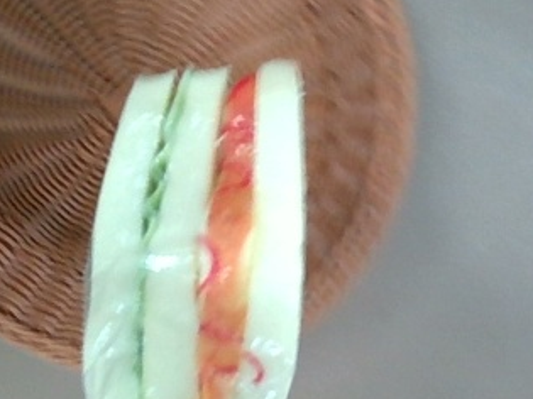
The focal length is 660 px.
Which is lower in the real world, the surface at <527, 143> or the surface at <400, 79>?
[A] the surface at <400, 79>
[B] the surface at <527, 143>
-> [B]
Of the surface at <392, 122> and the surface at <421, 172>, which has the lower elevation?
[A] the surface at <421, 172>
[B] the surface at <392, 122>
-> [A]
